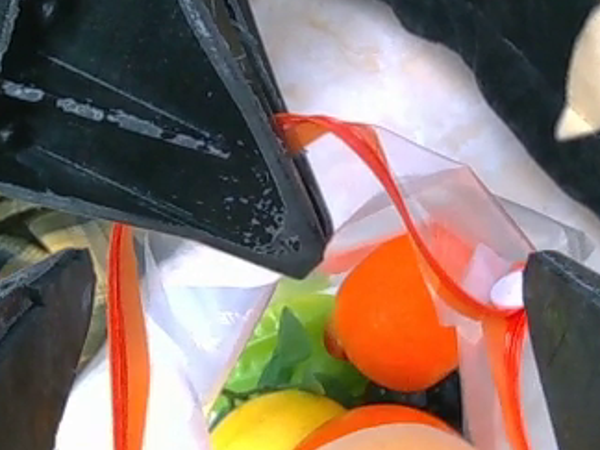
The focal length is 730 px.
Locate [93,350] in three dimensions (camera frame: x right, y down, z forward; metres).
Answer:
(-0.121, 0.073, 0.439)

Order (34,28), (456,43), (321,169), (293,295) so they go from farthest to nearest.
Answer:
(321,169) > (456,43) > (293,295) > (34,28)

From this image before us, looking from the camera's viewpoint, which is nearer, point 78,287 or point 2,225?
point 78,287

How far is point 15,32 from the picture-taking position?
0.429 feet

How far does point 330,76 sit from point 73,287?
1.228 feet

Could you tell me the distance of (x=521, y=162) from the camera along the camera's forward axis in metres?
0.438

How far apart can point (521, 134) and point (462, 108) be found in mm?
87

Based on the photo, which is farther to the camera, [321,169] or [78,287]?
[321,169]

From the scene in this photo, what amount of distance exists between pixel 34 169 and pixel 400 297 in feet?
0.536

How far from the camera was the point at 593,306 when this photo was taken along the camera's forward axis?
11.4 centimetres

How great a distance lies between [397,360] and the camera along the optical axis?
11.28 inches

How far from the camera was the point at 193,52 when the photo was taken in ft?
0.465

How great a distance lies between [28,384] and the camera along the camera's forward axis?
12.2 cm

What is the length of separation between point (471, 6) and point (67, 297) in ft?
1.036

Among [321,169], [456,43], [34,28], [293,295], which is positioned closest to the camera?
[34,28]

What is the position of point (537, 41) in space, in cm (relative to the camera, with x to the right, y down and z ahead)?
(12.1, -9.3, 35.8)

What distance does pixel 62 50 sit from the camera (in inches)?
5.65

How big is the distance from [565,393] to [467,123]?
34.7 centimetres

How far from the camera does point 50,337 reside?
0.132 meters

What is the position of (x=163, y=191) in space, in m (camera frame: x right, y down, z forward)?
(-0.030, -0.008, 0.160)

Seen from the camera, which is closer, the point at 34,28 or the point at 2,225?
the point at 34,28

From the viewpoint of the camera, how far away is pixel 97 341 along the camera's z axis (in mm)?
437
